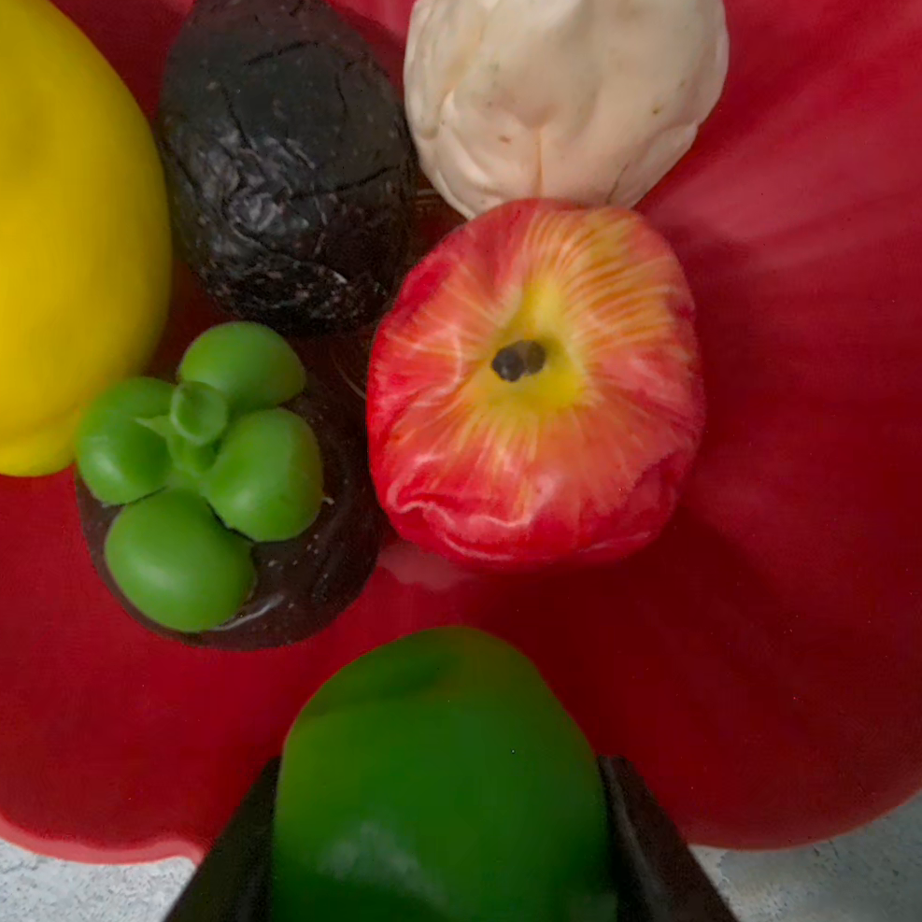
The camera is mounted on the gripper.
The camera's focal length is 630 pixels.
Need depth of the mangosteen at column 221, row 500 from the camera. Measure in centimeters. 10.4 cm
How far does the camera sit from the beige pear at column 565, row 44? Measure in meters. 0.099 m
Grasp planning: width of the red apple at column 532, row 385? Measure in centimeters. 5.6 cm
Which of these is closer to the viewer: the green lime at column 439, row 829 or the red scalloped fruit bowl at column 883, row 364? the green lime
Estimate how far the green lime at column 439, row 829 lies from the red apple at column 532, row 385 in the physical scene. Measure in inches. 2.4 in
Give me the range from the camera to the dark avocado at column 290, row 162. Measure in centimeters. 11.8 cm
